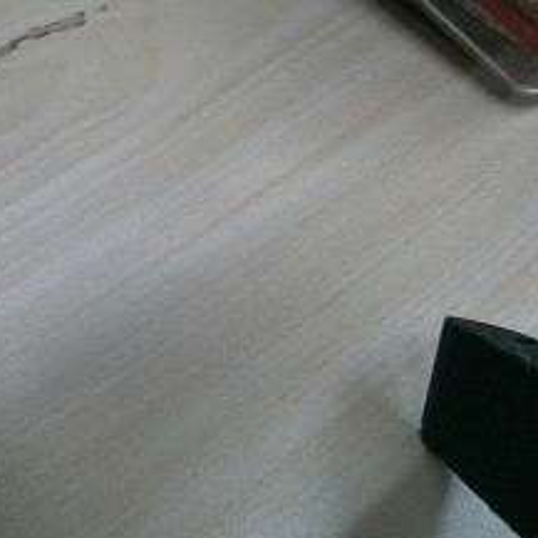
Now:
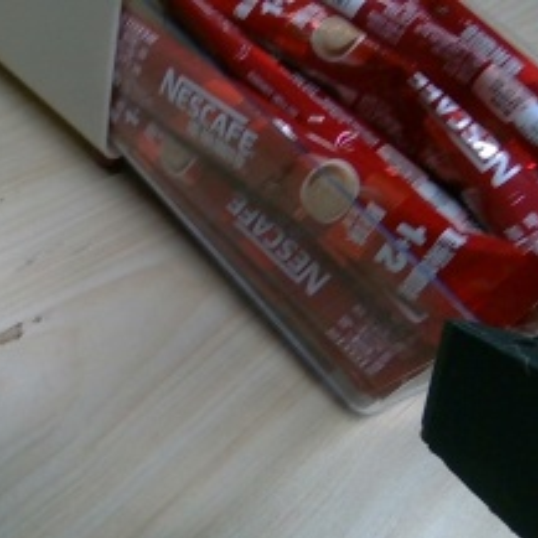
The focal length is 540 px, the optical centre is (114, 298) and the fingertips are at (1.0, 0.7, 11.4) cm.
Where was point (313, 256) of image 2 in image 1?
out of view
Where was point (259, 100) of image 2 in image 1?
out of view
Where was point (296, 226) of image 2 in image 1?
out of view
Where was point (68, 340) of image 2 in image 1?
[141, 28]
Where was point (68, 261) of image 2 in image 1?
out of view
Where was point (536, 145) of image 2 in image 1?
out of view
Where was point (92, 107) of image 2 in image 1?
out of view
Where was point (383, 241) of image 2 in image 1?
out of view
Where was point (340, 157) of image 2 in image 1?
out of view
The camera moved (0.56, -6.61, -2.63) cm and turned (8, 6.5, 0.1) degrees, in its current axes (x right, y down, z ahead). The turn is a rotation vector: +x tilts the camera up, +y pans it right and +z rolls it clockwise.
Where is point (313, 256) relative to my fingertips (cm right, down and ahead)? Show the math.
In image 1: out of view, so can't triangulate
Depth by eye ≈ 16.1 cm
Right of the camera = (x - centre x) * depth / focal length = (313 - 114) * 16.1 / 540 = 5.9 cm
Down from the camera = (y - centre y) * depth / focal length = (256 - 298) * 16.1 / 540 = -1.3 cm
Offset = (right, down, depth) - fingertips = (5.9, -1.3, 16.1) - (1.0, 0.7, 11.4) = (4.9, -2.0, 4.7) cm
Is that point where the fingertips would close? no
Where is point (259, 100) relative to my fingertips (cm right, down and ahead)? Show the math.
In image 1: out of view, so can't triangulate
Depth by eye ≈ 15.4 cm
Right of the camera = (x - centre x) * depth / focal length = (259 - 114) * 15.4 / 540 = 4.1 cm
Down from the camera = (y - centre y) * depth / focal length = (100 - 298) * 15.4 / 540 = -5.6 cm
Offset = (right, down, depth) - fingertips = (4.1, -5.6, 15.4) - (1.0, 0.7, 11.4) = (3.1, -6.3, 4.0) cm
Is that point where the fingertips would close? no
